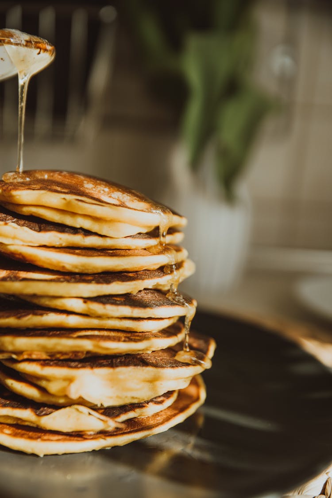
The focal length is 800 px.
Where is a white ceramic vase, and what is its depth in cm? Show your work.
Pixel: (209, 225)
Edges: (181, 146), (221, 294)
Size in pixels = √((221 - 181)² + (294 - 146)²) = 153 px
Real size ≈ 16.3 cm
Depth = focal length × real size / size in pixels = 800 × 16.3 / 153 = 85.2 cm
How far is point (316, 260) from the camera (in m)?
1.01
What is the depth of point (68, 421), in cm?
43.8
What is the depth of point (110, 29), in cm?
85.5
